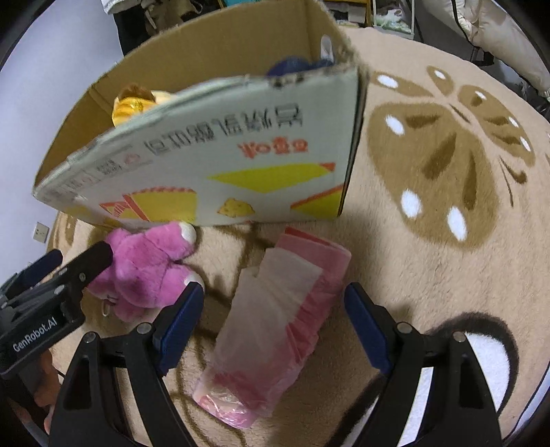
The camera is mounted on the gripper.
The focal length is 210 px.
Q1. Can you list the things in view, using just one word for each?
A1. Box, plush, packet, blanket, gripper

Q2. In this picture, how far from the camera is the surface at (302, 180)? A rough figure will do.
A2. Seen from the camera, the surface at (302, 180) lies at a depth of 94 millimeters.

Q3. Which is closer to where the photo was taken from, the beige patterned rug at (429, 206) or the surface at (343, 384)?
A3. Weighing the beige patterned rug at (429, 206) against the surface at (343, 384) for camera distance, the nearer is the surface at (343, 384).

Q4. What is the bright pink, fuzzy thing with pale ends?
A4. A plush toy

Q5. Quick one: the surface at (397, 146) or the surface at (101, 281), which is farther out from the camera?
A5. When the surface at (101, 281) and the surface at (397, 146) are compared by camera distance, the farther is the surface at (397, 146).

Q6. How far is the surface at (394, 119) from me, looking through this camera? A rough figure will do.
A6. The camera depth at the surface at (394, 119) is 160 millimeters.

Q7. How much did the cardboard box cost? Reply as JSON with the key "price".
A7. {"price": "can't tell from the photo"}

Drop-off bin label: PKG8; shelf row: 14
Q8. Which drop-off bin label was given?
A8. PKG8

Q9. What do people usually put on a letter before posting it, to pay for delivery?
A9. A postage stamp

